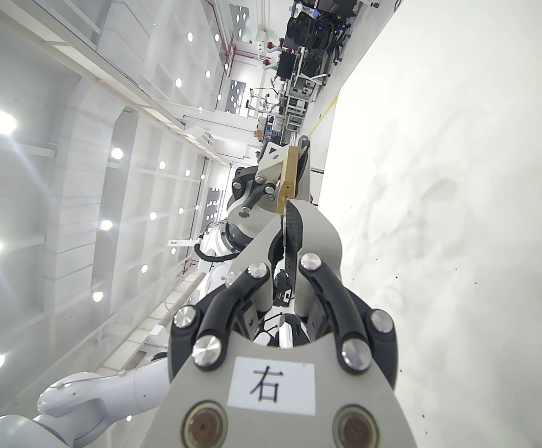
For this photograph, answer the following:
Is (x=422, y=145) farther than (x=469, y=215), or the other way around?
(x=422, y=145)

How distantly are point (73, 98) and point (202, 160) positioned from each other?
12.542ft

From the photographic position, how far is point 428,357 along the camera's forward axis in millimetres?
165

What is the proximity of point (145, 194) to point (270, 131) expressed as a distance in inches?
146.78

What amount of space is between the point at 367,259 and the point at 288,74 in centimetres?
529.0

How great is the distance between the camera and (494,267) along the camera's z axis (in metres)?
0.127

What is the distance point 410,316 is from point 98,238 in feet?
16.314

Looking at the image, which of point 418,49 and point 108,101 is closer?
point 418,49

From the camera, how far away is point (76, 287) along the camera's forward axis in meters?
3.356

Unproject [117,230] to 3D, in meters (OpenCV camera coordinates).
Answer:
(-3.175, 0.299, 3.960)

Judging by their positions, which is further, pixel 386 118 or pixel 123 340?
pixel 123 340

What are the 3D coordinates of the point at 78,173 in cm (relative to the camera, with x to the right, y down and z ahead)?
(-317.5, -68.2, 305.4)

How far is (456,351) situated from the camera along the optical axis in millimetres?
141

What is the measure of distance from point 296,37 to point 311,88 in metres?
1.334

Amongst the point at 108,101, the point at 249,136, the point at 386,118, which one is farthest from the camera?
the point at 249,136

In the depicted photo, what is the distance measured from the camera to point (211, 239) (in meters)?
0.280

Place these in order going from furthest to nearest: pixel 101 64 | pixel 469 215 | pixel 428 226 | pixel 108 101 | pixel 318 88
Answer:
pixel 318 88
pixel 108 101
pixel 101 64
pixel 428 226
pixel 469 215

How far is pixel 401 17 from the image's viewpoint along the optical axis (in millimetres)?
283

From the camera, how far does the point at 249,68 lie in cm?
614.4

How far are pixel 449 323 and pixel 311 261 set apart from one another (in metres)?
0.159

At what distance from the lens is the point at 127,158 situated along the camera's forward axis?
390.6 cm

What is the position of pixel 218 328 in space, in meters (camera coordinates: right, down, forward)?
(-0.017, 0.036, 0.063)

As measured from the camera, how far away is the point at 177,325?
66 mm
